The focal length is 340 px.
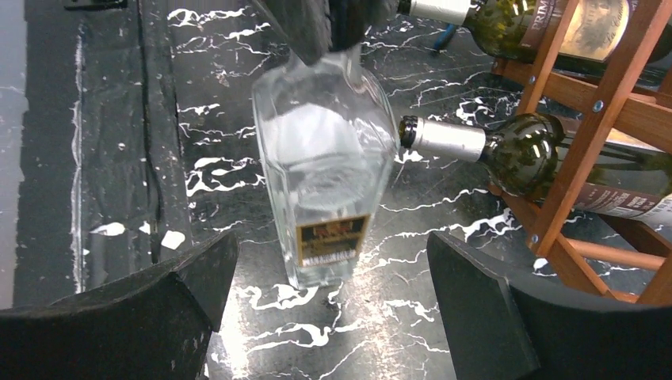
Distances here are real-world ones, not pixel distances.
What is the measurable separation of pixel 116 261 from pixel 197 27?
11.20 inches

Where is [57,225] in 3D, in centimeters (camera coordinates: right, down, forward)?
(-26.8, 3.0, 32.6)

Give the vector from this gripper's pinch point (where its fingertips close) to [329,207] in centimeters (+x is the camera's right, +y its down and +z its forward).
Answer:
(-0.2, -1.2, 2.7)

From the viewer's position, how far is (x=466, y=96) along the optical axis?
0.408m

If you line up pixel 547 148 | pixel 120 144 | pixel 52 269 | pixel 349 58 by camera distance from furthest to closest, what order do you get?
pixel 120 144 → pixel 52 269 → pixel 547 148 → pixel 349 58

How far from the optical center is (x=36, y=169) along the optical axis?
13.47 inches

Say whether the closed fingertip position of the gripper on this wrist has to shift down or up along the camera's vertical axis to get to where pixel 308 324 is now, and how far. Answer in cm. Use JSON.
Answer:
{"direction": "down", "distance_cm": 10.1}

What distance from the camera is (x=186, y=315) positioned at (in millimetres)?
98

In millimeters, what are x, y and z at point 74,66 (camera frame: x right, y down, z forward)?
(-295, -144, 383)

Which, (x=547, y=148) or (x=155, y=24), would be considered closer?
(x=547, y=148)

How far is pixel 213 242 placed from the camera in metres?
0.124

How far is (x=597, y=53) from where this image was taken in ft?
1.070

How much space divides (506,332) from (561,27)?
0.313 metres

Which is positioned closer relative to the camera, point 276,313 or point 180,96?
point 276,313

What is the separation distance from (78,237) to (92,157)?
0.278 feet

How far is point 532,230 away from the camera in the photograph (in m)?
0.273

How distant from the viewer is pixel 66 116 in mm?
363

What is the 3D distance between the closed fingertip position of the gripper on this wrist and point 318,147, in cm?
3.9

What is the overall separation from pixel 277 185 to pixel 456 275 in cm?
9.1

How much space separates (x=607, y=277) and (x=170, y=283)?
41.9 cm

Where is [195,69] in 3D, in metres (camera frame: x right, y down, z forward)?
(-0.163, -0.144, 0.394)

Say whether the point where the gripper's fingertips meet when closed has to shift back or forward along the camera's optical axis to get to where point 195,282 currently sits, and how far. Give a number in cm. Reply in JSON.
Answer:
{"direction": "back", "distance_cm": 4.5}

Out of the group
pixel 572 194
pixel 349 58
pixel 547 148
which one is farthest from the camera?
pixel 547 148

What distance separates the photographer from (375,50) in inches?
16.56

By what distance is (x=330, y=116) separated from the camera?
0.148m

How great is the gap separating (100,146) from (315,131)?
0.320m

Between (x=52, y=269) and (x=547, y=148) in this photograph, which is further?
(x=52, y=269)
